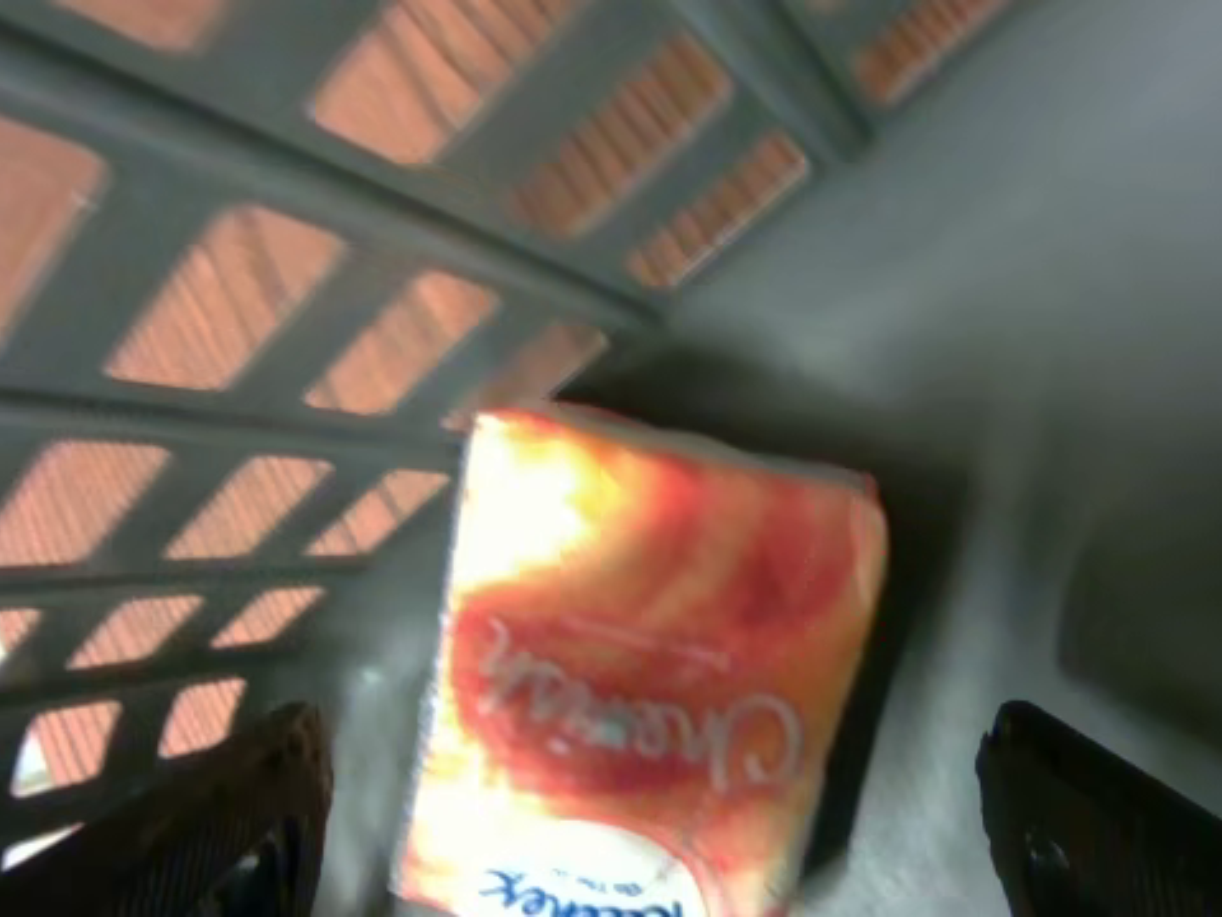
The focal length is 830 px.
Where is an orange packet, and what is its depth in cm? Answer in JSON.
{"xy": [668, 564], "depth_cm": 9.9}
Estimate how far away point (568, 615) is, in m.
0.10
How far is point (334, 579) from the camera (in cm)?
14.5
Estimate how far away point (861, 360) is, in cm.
11.8
